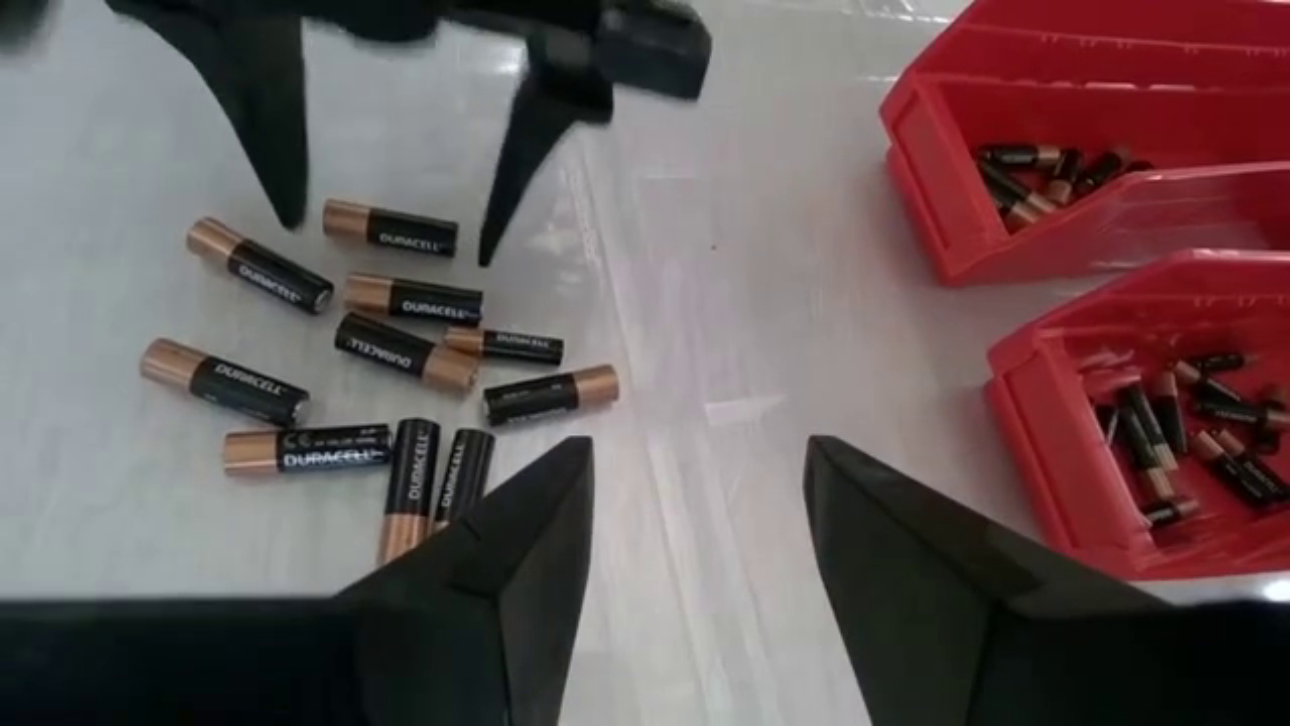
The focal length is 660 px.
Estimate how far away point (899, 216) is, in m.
0.332
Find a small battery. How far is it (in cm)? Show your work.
Position in the image: (226, 384)
Opposite edges: (143, 354), (304, 411)
Span in pixels = sqrt((304 - 143)**2 + (411 - 354)**2) = 171 px
Real span ~ 5.2 cm
Depth = focal length * real span / span in pixels = 660 * 5.2 / 171 = 20.1 cm
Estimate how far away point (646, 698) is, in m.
0.214
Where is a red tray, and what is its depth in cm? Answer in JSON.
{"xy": [1153, 77], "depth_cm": 33.8}
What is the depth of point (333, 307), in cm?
23.9
